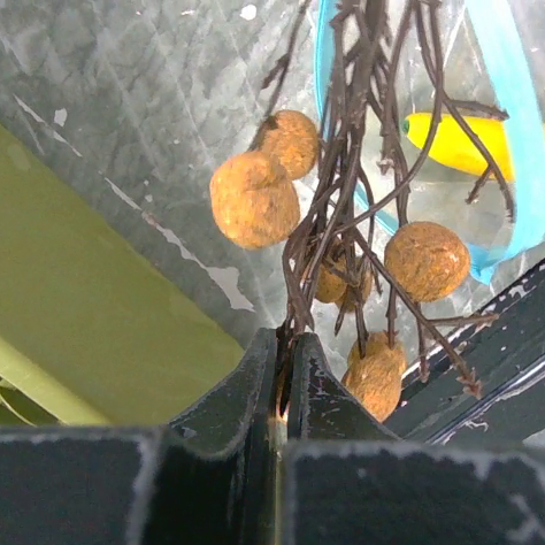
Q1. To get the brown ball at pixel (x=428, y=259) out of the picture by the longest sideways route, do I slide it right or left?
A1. left

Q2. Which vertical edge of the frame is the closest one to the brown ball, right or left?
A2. right

